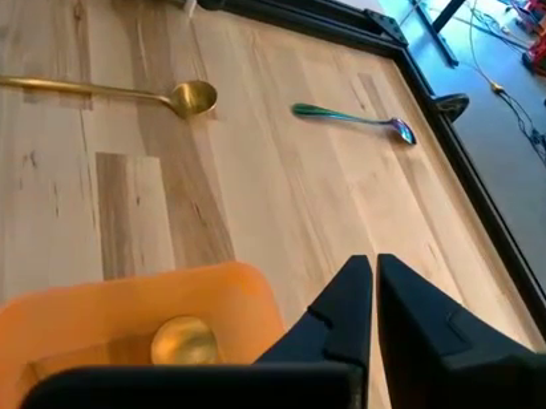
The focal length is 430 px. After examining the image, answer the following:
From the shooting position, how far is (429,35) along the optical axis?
304.7cm

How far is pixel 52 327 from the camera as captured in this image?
253 mm

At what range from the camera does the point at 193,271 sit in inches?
10.50

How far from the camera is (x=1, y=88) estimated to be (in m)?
0.323

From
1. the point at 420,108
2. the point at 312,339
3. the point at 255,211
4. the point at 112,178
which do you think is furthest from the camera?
the point at 420,108

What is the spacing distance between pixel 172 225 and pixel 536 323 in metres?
0.382

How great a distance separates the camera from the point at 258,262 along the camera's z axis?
1.083 ft

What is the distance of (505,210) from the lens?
7.169ft

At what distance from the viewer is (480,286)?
1.383 ft

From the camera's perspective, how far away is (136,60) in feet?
1.291

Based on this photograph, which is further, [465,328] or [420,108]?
[420,108]

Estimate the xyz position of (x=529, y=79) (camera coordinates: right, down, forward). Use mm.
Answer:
(2258, -1110, 3515)

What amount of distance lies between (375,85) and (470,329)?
1.745 ft

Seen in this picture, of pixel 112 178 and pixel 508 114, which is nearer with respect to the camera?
pixel 112 178

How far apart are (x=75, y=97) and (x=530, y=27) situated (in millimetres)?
4961

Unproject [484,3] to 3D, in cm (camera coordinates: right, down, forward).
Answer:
(201.1, -192.5, 384.8)

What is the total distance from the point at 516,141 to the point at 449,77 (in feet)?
2.058

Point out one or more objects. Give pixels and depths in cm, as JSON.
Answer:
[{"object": "orange tray", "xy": [32, 332], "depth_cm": 24.7}, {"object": "gold spoon bowl", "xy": [183, 343], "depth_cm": 26.2}]
